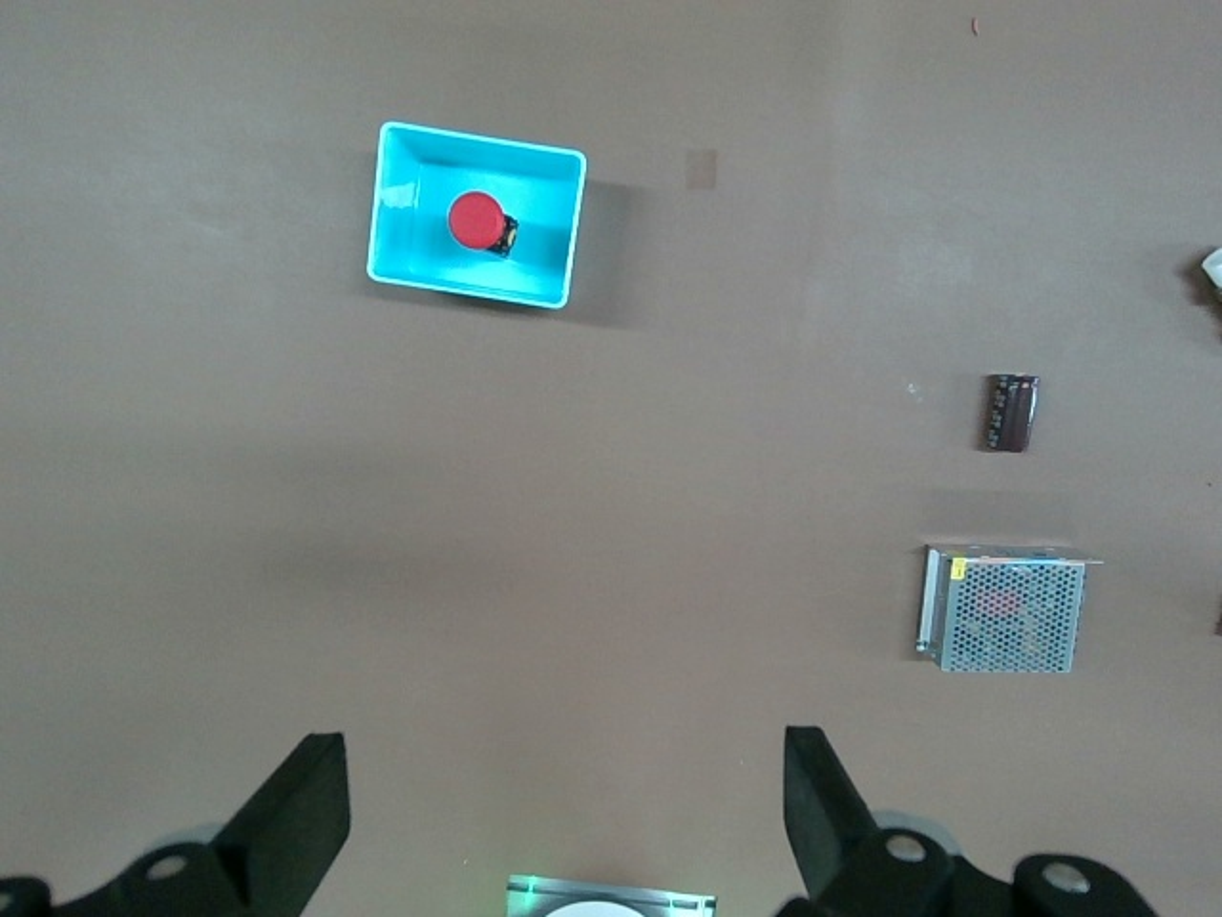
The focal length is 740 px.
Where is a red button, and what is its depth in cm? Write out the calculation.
Pixel: (478, 218)
Endpoints: (456, 200), (498, 242)
Apparent span = √((498 - 456)² + (242 - 200)²) = 59 px
True span ≈ 4.0 cm
Depth = focal length × true span / apparent span = 740 × 4.0 / 59 = 50.2 cm
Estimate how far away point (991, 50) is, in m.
0.557
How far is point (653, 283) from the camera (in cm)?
59.1
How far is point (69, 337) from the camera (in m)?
0.601
